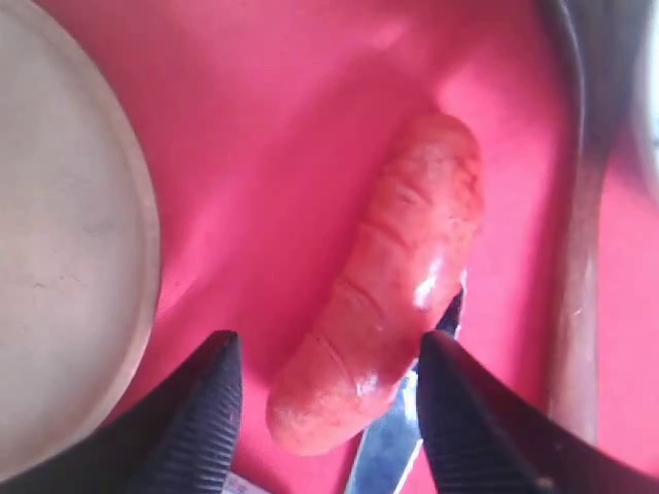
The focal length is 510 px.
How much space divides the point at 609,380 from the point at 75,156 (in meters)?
0.158

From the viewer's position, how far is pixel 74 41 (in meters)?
0.129

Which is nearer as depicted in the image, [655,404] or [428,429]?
[428,429]

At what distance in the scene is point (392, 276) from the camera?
119 millimetres

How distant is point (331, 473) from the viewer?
153mm

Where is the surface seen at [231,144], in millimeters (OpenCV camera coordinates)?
(-27, -23, 142)

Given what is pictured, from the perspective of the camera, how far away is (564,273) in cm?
13.7

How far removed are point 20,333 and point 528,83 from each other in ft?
0.518

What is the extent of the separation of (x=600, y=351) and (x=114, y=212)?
0.452 feet

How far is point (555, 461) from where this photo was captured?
0.068 m

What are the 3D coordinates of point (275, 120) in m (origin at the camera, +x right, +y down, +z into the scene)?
(-0.014, -0.029, 0.140)

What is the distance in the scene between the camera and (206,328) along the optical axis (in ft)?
0.494

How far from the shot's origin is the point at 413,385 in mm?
146

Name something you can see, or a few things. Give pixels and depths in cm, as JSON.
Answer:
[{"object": "plate", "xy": [62, 257], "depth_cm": 14.4}, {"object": "sausage", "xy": [392, 288], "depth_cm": 11.9}, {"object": "knife", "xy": [384, 459], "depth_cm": 14.9}]

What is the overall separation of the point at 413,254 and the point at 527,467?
0.189 feet

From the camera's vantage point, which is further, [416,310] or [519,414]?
[416,310]

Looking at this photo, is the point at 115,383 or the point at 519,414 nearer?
the point at 519,414

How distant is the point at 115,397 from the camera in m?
0.140
